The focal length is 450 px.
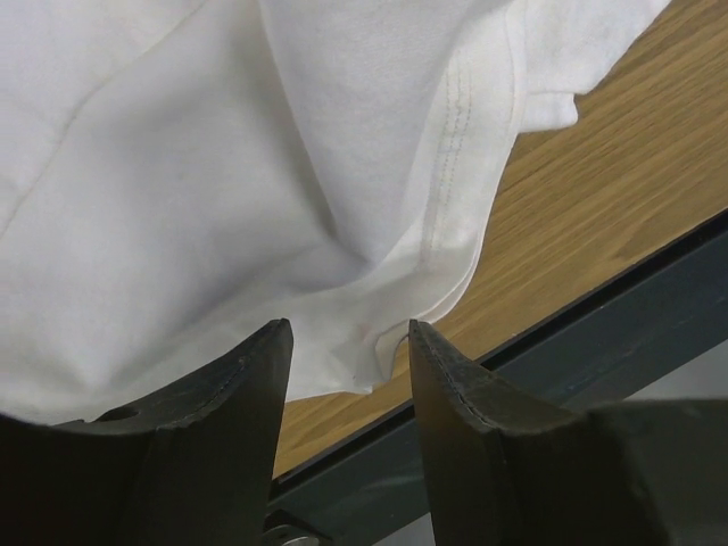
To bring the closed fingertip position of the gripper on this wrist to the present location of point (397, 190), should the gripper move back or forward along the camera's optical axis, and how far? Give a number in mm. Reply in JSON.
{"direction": "back", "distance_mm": 41}

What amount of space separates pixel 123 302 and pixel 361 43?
0.089 meters

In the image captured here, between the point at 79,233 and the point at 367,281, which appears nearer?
the point at 79,233

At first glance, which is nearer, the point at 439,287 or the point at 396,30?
the point at 396,30

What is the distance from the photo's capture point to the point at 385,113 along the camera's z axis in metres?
0.086

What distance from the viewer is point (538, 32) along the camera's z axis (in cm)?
11.8

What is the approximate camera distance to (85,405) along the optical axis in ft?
0.414

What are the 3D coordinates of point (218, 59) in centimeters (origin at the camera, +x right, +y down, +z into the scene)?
(-3.1, -4.6, 9.3)

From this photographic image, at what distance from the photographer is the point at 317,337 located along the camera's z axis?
0.559ft

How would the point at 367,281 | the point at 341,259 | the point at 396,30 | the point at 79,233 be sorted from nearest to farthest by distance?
the point at 396,30 < the point at 79,233 < the point at 341,259 < the point at 367,281

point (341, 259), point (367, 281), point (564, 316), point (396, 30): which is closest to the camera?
point (396, 30)

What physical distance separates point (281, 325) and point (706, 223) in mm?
226

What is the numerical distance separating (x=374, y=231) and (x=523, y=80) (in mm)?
58

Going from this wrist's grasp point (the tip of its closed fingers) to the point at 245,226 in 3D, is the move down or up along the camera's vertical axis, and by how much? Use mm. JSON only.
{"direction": "up", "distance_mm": 30}

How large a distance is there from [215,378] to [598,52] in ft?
0.436

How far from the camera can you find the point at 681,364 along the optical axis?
320 mm

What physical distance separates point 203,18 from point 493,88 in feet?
0.238

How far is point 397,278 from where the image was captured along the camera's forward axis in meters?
0.166

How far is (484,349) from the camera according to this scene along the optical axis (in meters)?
0.231

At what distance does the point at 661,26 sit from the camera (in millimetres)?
146

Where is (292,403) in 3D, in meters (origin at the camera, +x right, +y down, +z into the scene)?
(-0.016, 0.026, 0.095)

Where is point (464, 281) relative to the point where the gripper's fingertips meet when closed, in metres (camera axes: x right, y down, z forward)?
(0.043, -0.015, 0.020)

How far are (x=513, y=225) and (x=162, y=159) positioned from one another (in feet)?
0.438

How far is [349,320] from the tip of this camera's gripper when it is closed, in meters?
0.022

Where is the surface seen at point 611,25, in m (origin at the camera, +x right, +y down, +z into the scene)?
(0.069, -0.072, 0.124)

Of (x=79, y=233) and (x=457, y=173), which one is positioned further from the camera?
(x=457, y=173)

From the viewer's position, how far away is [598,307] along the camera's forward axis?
242 millimetres
